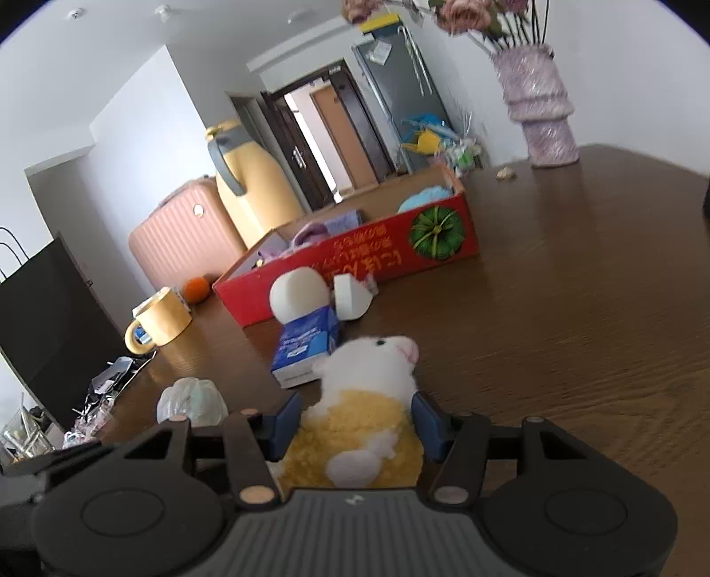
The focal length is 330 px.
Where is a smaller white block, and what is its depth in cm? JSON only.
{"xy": [351, 296], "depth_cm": 31.7}
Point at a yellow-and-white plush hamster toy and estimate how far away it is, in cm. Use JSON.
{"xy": [371, 400], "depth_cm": 14.3}
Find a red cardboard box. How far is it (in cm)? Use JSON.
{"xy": [377, 253], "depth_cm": 34.9}
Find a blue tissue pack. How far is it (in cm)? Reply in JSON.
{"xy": [306, 346], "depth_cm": 27.3}
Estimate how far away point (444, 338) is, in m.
0.25
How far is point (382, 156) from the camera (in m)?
4.36
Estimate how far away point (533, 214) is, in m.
0.36
